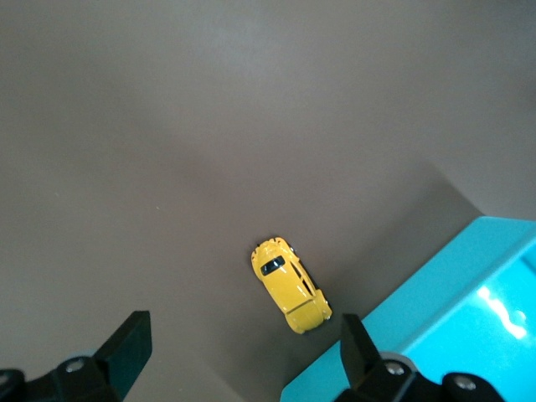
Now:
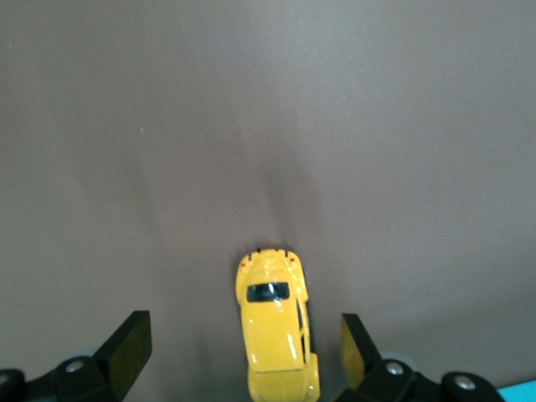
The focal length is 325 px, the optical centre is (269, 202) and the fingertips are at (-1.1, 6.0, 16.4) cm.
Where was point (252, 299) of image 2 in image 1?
[266, 273]
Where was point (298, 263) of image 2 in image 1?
[283, 241]
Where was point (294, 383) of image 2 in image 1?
[312, 309]
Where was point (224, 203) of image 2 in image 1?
[226, 227]
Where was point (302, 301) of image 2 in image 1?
[296, 262]
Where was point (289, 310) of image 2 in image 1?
[289, 270]
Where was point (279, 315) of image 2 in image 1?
[285, 276]
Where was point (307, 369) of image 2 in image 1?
[317, 299]
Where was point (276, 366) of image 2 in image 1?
[297, 304]
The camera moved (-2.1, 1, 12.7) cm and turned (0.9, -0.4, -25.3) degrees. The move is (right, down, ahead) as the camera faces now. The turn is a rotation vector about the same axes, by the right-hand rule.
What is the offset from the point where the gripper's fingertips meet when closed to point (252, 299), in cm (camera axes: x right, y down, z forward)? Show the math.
Match in image 1: (266, 273)
Lens distortion: small
Without the rotation = (266, 273) rotated by (-0.9, 0.4, 25.3) degrees = (237, 271)
Parallax in y = 271 − 299 = -28 px
Pixels from centre = 271 − 202 = 69 px
Depth = (focal length × move down − pixels from centre × move ahead) ÷ parallax = (325 × 1 − 69 × 12.7) ÷ (-28) = (325 − 876.3) ÷ (-28) = -551.3 ÷ (-28) = 19.7 cm
Right of the camera = (x − centre x) × depth ÷ focal length = (252 − 269) × 19.7 ÷ 325 = -1.0 cm
Down from the camera = (y − centre y) × depth ÷ focal length = (299 − 202) × 19.7 ÷ 325 = 5.9 cm
From the fingertips = (right, down, depth) − fingertips = (-1.0, 5.9, 19.7) − (-1.1, 6.0, 16.4) = (0.1, -0.1, 3.3) cm
Between the fingers? no
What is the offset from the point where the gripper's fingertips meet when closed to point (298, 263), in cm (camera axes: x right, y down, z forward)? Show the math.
Match in image 1: (283, 241)
Lens distortion: small
Without the rotation = (283, 241) rotated by (-0.9, 0.4, 25.3) degrees = (266, 249)
Parallax in x = 266 − 298 = -32 px
Pixels from centre = 266 − 269 = -3 px
Depth = (focal length × move right − pixels from centre × move ahead) ÷ parallax = (325 × (-2.1) − (-3) × 12.7) ÷ (-32) = (-682.5 − (-38.1)) ÷ (-32) = -644.4 ÷ (-32) = 20.1 cm
Right of the camera = (x − centre x) × depth ÷ focal length = (298 − 269) × 20.1 ÷ 325 = 1.8 cm
Down from the camera = (y − centre y) × depth ÷ focal length = (263 − 202) × 20.1 ÷ 325 = 3.8 cm
From the fingertips = (right, down, depth) − fingertips = (1.8, 3.8, 20.1) − (-1.1, 6.0, 16.4) = (2.9, -2.2, 3.7) cm
Between the fingers? no
